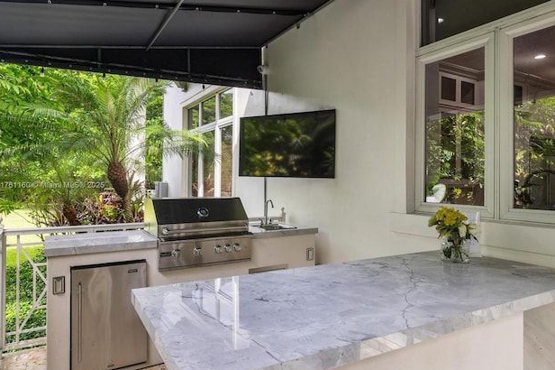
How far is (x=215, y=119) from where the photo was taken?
6.37 meters

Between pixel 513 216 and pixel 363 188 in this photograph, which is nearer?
pixel 513 216

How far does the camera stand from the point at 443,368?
1.23 metres

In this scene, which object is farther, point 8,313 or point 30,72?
point 30,72

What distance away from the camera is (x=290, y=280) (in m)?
1.55

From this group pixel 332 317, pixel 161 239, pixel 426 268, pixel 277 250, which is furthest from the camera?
pixel 277 250

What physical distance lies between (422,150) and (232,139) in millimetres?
3494

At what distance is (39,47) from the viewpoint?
342cm

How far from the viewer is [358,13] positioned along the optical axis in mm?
3091

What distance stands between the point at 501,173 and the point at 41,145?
5140 millimetres

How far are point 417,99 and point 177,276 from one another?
216cm

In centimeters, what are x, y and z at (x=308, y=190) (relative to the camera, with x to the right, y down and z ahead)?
(30, 6, 369)

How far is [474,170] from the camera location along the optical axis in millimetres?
2338

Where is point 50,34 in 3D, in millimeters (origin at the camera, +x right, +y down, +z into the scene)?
(-1942, -1286, 3251)

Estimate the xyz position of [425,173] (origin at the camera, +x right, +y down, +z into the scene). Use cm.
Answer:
(103, -8, 263)

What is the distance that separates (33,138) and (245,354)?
207 inches

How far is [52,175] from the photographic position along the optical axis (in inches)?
179

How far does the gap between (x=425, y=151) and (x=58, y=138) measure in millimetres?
4856

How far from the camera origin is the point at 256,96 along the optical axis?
15.6 feet

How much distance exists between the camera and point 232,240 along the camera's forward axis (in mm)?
3005

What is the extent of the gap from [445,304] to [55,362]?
244 cm

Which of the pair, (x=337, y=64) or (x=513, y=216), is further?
(x=337, y=64)

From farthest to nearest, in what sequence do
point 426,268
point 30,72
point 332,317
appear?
1. point 30,72
2. point 426,268
3. point 332,317
